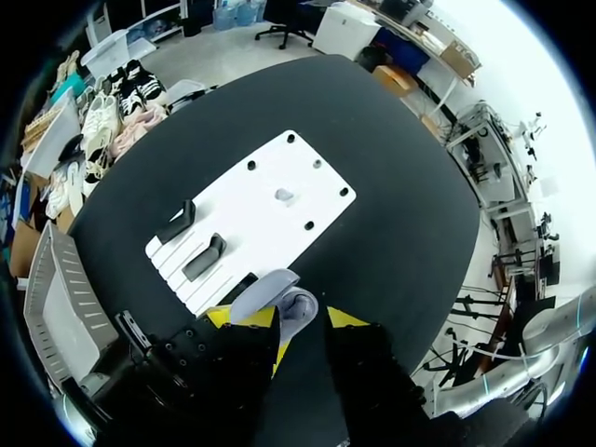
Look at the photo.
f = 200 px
Operator: What's the depth of the surface at (217, 138) in this frame?
Robot: Somewhere near 27.3 cm.
Operator: How far is the surface at (312, 74) from where the picture was taken?
Robot: 35.3 cm, roughly.
Operator: Give the depth of the surface at (285, 169) relative to the camera.
Robot: It's 28.3 cm away.
Operator: Can you tell how far the surface at (223, 244) is from the camera?
Robot: 21.2 cm or so.
Operator: Can you tell how far the surface at (457, 136) is from the camera?
Robot: It's roughly 160.8 cm from the lens.
